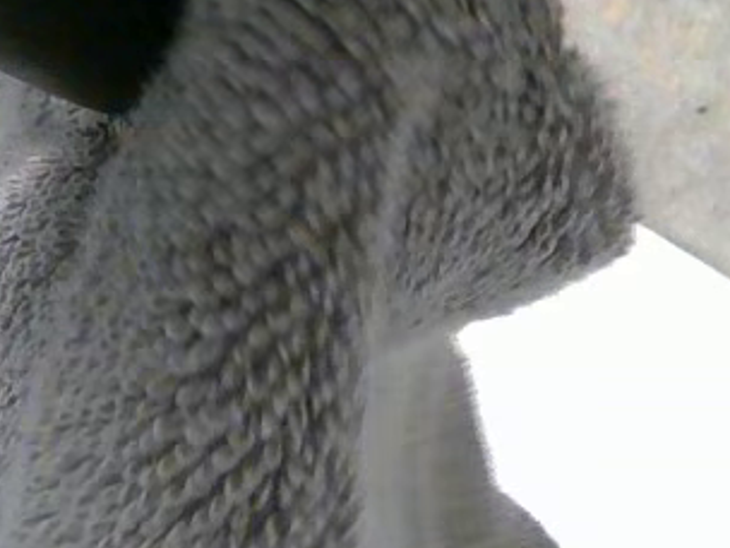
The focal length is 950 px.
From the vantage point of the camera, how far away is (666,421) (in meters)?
0.493

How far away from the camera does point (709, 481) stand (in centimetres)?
45.8

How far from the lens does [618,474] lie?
1.441ft

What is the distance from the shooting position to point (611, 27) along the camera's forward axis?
2.522 ft

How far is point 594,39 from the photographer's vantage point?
782 mm

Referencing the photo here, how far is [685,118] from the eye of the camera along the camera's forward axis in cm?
72.4

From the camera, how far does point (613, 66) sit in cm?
77.0

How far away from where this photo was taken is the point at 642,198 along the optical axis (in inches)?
29.82
